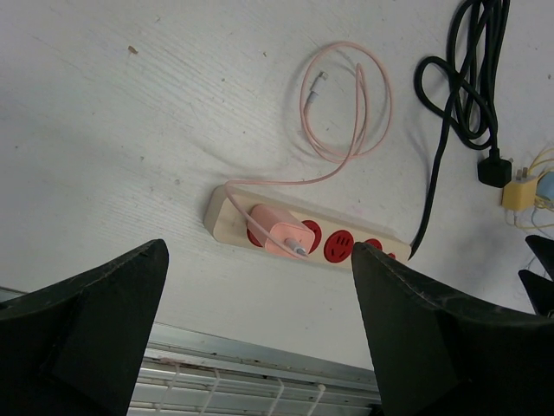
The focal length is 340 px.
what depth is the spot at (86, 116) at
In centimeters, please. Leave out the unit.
25.1

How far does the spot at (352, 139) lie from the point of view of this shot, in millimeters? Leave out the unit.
356

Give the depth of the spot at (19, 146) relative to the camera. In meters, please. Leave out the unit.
0.239

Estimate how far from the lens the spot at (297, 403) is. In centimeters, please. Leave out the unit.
45.7

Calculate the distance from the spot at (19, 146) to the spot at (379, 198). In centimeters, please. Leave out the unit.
34.7

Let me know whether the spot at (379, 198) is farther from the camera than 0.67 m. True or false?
false

